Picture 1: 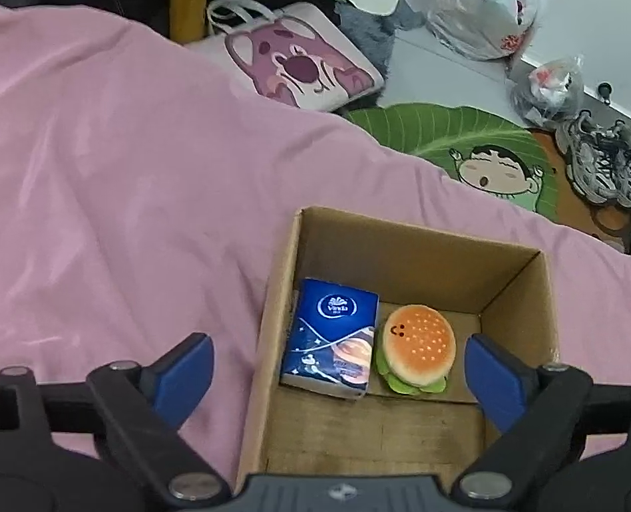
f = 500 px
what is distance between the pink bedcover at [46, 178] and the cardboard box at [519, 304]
33.9 centimeters.

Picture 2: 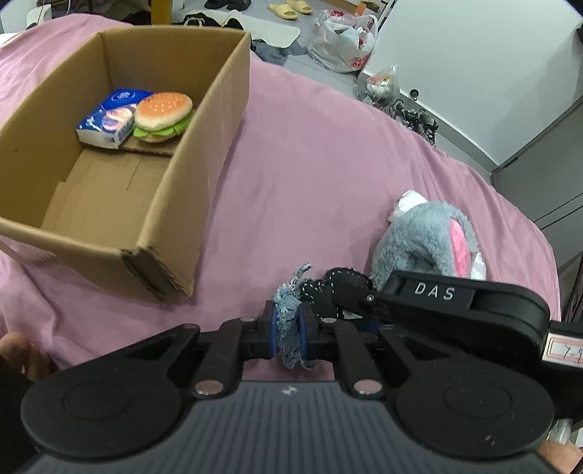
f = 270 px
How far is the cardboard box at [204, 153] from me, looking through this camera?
13.0 centimeters.

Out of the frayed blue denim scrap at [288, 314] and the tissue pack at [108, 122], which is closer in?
The frayed blue denim scrap.

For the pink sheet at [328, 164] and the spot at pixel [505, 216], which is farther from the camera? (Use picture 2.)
The spot at pixel [505, 216].

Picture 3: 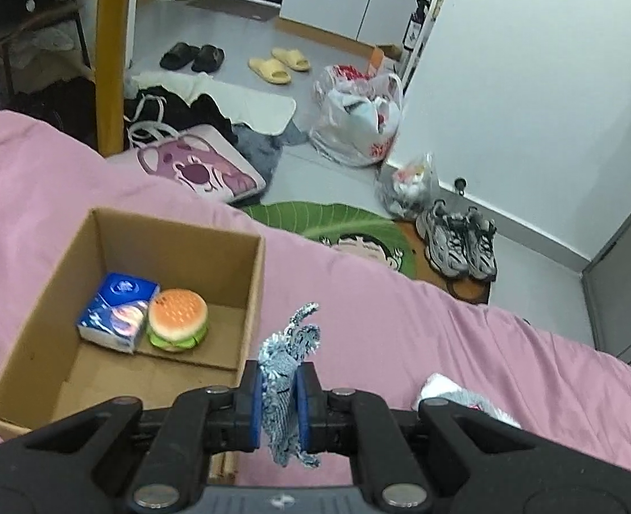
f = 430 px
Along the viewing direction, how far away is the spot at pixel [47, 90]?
102.2 centimeters.

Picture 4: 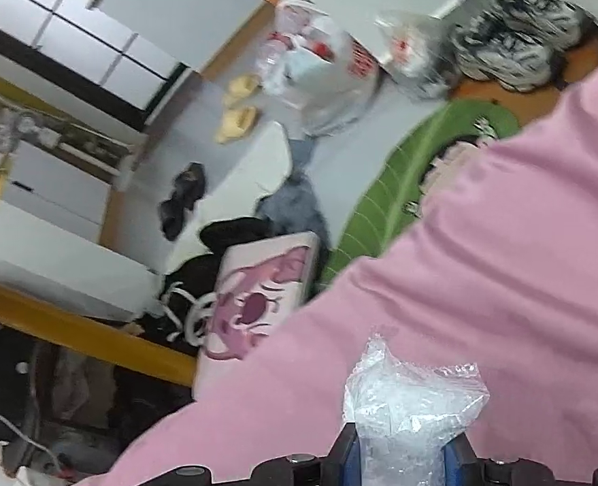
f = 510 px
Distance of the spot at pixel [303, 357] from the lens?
31.2 centimeters.

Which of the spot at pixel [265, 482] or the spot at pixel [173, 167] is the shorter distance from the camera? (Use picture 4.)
The spot at pixel [265, 482].

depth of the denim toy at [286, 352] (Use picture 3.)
13.9 centimeters.

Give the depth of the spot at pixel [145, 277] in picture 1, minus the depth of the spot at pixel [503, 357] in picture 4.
10.9 centimeters.

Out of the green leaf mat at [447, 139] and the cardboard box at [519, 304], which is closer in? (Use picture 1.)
The cardboard box.

